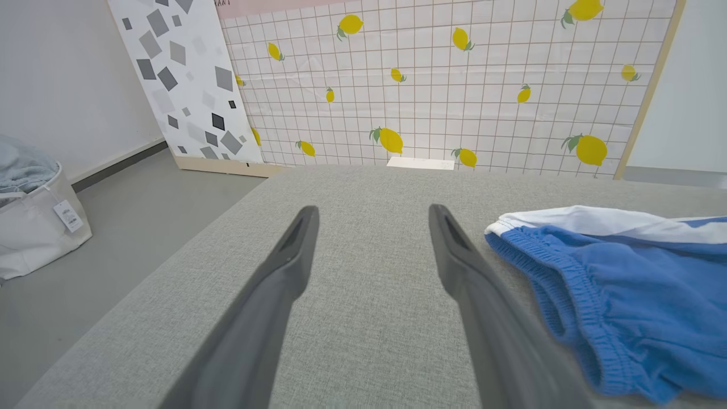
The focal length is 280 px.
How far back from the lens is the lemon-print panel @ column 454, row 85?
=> ~81.2 cm.
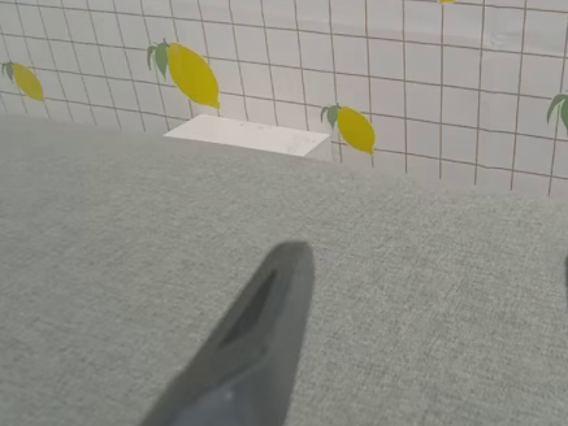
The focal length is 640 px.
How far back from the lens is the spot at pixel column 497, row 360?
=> ~18.0 cm.
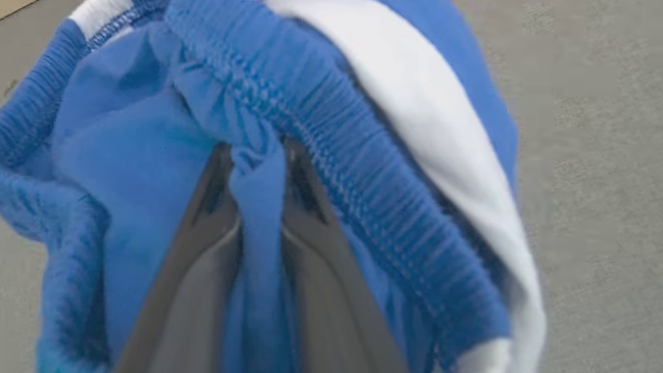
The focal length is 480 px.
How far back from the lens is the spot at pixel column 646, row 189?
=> ~33.5 cm.
